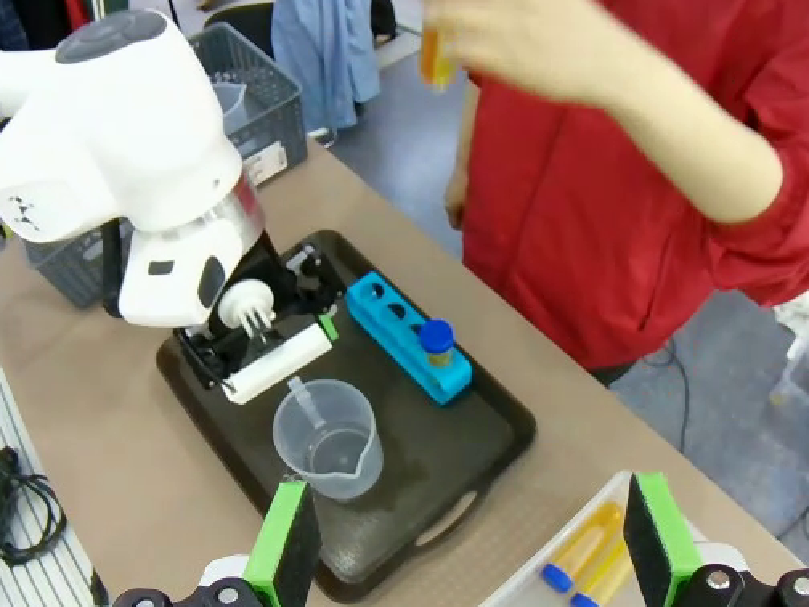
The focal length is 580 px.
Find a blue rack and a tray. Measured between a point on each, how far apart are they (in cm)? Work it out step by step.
Blue rack: at (378, 307), depth ≈ 64.6 cm
Tray: at (447, 452), depth ≈ 62.3 cm
Offset across the image ≈ 17.5 cm
Depth offset = 64.6 - 62.3 = 2.3 cm
Distance = √(offset across the image² + depth offset²) = √(17.5² + 2.3²) = 17.7 cm
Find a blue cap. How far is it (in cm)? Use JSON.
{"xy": [435, 331], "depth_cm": 57.0}
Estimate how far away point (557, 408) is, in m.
0.651
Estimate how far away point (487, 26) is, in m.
0.303
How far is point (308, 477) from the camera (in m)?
0.504
